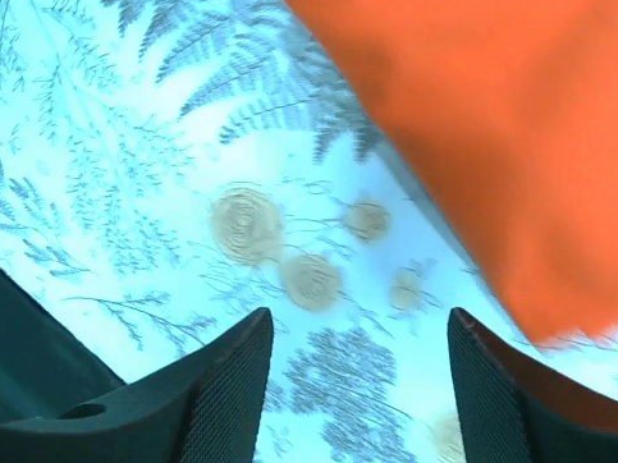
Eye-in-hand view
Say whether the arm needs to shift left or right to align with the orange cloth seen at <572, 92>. right
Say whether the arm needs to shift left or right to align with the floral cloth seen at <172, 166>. left
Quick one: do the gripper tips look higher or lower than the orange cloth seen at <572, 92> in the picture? lower
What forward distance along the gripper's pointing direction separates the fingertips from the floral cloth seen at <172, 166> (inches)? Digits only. 3.9
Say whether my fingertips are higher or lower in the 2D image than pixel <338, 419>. higher
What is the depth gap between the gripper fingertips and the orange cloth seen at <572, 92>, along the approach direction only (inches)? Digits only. 3.1
